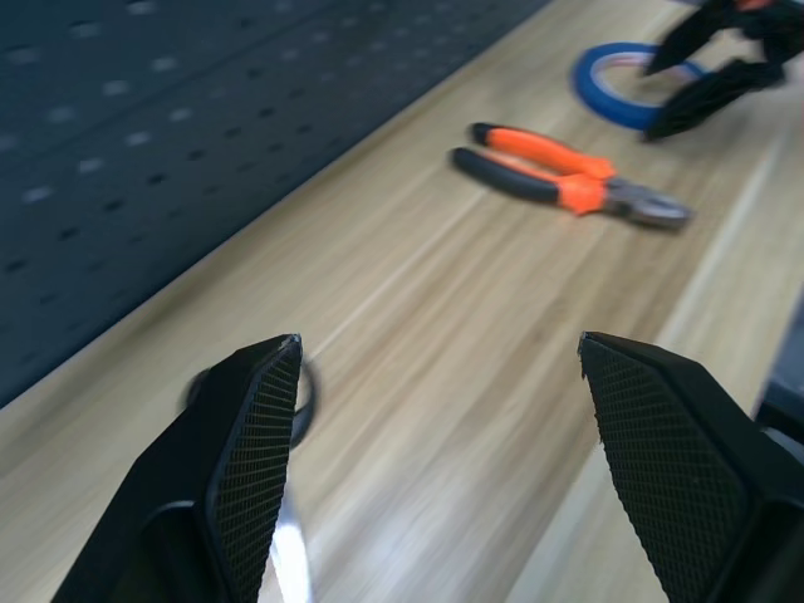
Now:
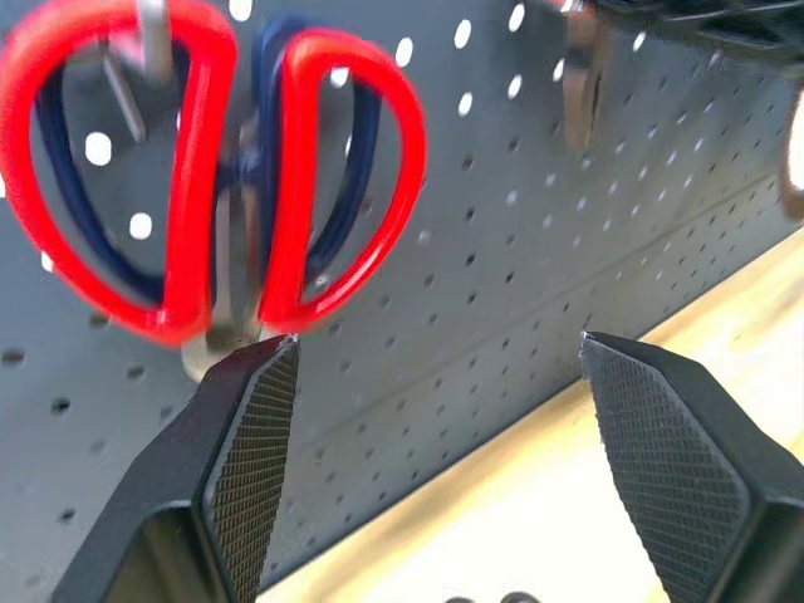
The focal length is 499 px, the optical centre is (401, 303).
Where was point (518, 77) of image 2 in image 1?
out of view
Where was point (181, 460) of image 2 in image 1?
on the gripper
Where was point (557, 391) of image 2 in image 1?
[304, 176]
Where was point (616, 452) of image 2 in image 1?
on the gripper
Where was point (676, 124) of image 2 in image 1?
out of view
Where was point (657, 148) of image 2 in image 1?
out of view
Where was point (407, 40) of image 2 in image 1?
out of view
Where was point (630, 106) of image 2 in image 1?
out of view
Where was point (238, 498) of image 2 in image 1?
on the gripper
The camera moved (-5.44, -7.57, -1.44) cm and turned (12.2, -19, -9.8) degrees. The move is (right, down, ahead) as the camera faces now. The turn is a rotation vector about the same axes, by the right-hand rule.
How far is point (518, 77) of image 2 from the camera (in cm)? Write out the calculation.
Match in image 1: out of view, so can't triangulate
Estimated depth ≈ 17.9 cm
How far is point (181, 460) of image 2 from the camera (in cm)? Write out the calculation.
Match in image 1: it moves with the camera, so can't triangulate
Estimated depth ≈ 6.4 cm
